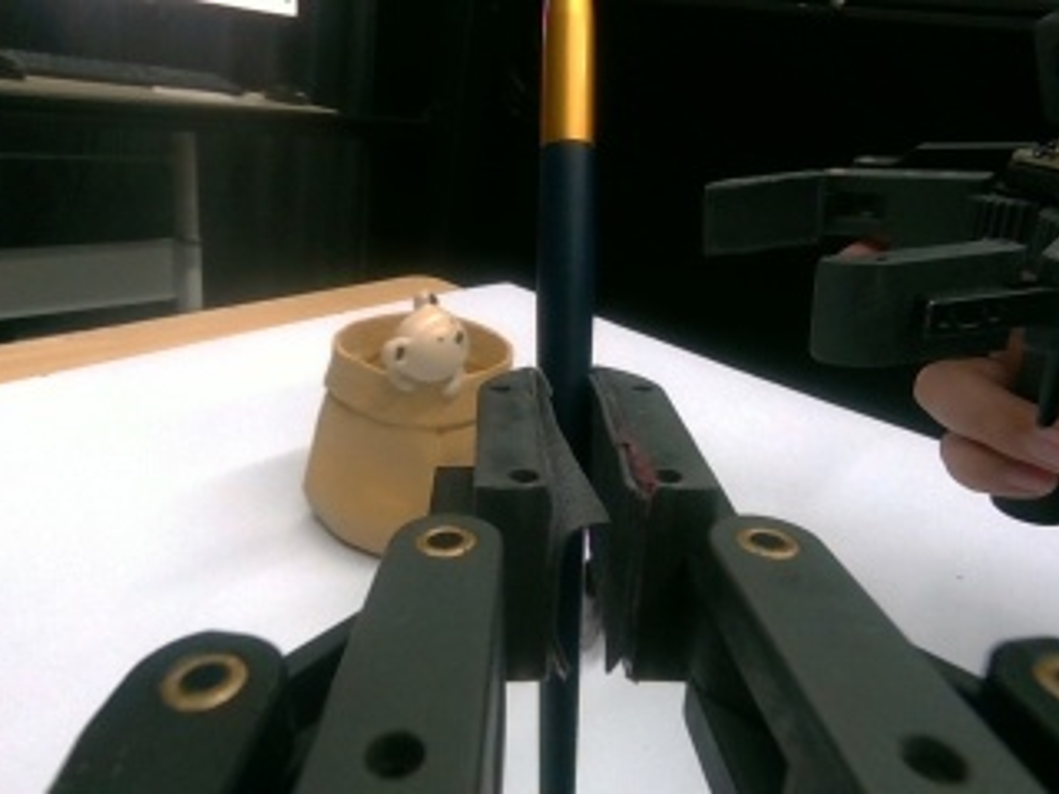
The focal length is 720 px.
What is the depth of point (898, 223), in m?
0.223
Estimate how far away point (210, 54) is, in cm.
182.6
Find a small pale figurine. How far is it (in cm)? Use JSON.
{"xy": [428, 349], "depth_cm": 24.5}
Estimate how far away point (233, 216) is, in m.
1.967
